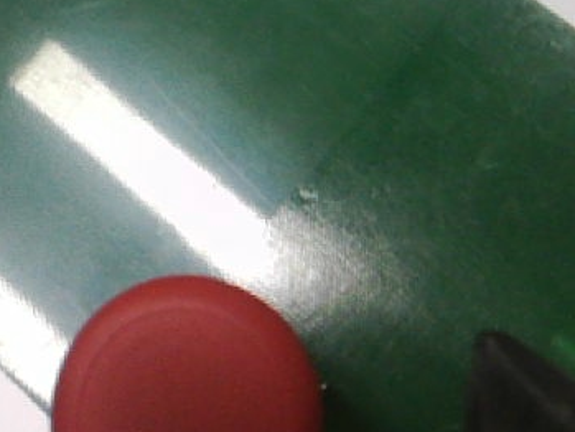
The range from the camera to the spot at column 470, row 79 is one hundred ninety-four millimetres.
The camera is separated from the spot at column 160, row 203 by one hundred ninety-three millimetres.
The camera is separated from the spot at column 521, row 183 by one hundred ninety millimetres.
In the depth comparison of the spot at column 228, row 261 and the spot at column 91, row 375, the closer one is the spot at column 91, row 375.
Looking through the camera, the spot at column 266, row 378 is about one hundred twenty-six millimetres away.
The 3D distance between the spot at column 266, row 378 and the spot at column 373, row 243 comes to seventy millimetres.
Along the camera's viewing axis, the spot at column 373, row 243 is one hundred eighty-nine millimetres out.
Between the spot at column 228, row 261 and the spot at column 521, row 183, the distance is sixty-eight millimetres.
